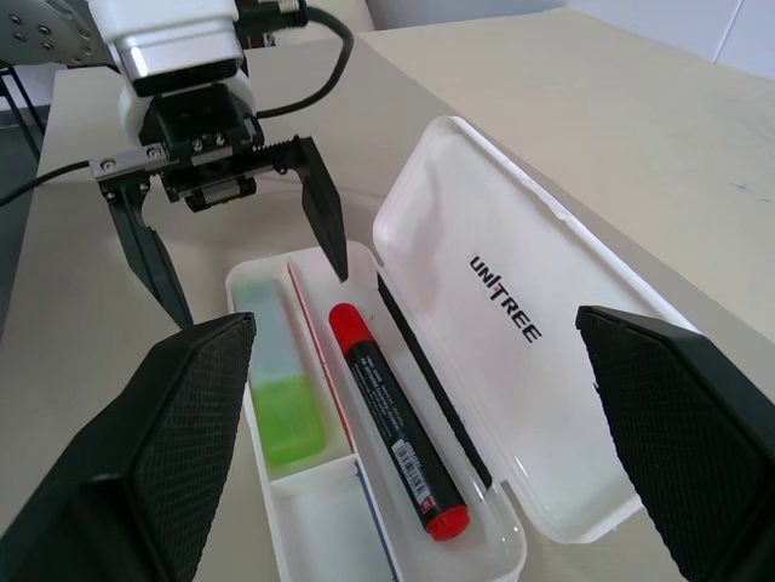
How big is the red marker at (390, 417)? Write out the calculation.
Real size ≈ 12.2 cm
Edge pixels: (331, 311), (456, 536)
Size in pixels = sqrt((456 - 331)^2 + (536 - 311)^2) = 257 px
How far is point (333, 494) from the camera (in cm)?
19.8
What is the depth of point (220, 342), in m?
0.083
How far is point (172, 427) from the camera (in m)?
0.063
